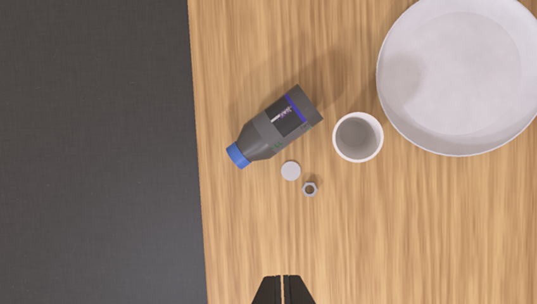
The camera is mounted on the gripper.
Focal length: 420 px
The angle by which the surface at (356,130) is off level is 0°.
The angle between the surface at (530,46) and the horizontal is 21°.
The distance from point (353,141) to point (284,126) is 4 inches.
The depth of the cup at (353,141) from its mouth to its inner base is 2 inches.
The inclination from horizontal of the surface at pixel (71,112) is 0°.
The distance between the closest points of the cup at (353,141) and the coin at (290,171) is 2 inches.
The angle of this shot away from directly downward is 9°.
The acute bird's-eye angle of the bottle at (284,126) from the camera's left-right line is 37°.
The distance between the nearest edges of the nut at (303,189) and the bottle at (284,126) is 2 inches.
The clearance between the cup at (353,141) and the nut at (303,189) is 2 inches.
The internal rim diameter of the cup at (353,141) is 2 inches.
